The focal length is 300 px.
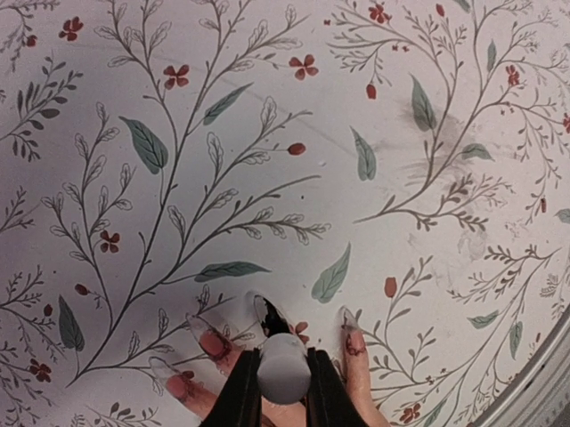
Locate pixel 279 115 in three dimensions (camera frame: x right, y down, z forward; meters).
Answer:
(-0.001, -0.044, 0.137)

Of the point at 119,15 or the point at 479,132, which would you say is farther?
the point at 479,132

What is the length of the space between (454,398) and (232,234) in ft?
0.605

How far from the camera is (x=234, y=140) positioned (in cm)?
13.6

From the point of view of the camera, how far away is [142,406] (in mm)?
137

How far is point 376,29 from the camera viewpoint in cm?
13.9

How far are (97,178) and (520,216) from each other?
0.807ft

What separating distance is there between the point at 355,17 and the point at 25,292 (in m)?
0.242

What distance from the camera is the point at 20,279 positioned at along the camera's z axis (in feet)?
0.416

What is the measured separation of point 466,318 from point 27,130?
278 millimetres

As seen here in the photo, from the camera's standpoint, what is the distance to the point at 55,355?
0.131 m

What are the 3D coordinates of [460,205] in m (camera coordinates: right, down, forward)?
(0.098, -0.002, 0.149)

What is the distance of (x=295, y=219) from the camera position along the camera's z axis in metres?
0.140

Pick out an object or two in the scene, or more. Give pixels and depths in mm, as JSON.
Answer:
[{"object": "white brush cap", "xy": [283, 366], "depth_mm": 77}]

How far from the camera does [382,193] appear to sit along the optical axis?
0.471ft

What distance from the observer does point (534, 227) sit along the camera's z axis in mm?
156
